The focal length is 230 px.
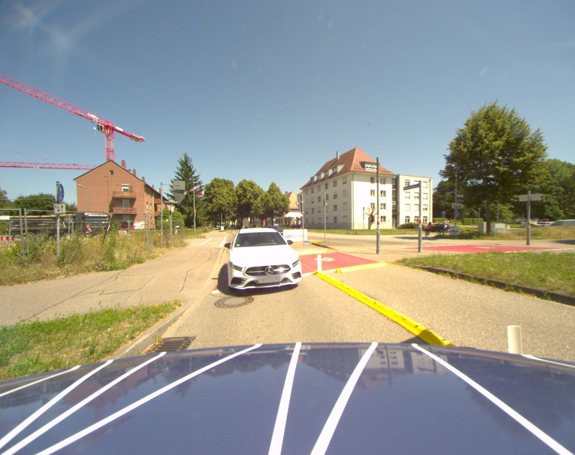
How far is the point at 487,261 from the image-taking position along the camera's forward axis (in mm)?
7695

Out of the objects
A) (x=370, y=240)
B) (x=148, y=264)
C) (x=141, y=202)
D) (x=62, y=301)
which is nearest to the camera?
(x=62, y=301)

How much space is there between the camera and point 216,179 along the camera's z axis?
79.7 meters

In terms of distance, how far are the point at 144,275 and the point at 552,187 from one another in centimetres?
9677

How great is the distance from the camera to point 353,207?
44.3 meters

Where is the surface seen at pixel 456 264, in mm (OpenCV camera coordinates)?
(5706, 1231, 7250)

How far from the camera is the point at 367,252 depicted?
1233 cm

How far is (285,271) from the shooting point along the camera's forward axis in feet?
16.2

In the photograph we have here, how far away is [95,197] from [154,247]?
128 ft

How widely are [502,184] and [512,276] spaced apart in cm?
1970

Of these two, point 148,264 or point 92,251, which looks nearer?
point 92,251

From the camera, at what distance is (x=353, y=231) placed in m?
36.0

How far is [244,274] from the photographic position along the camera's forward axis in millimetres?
4861

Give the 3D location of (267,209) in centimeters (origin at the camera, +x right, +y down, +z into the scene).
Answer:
(-446, -411, 5321)

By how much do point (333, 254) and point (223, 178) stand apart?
7525 centimetres

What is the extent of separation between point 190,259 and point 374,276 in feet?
27.6

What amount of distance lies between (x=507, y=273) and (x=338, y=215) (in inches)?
1728

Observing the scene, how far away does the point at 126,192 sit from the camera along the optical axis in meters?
40.8

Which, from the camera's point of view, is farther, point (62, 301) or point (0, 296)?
point (0, 296)

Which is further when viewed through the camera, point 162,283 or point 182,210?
point 182,210

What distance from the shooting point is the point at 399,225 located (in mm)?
44700

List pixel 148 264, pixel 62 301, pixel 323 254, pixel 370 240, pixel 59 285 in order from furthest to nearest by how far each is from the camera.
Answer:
pixel 370 240
pixel 323 254
pixel 148 264
pixel 59 285
pixel 62 301

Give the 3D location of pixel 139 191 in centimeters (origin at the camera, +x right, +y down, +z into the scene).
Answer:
(-2656, -645, 4237)
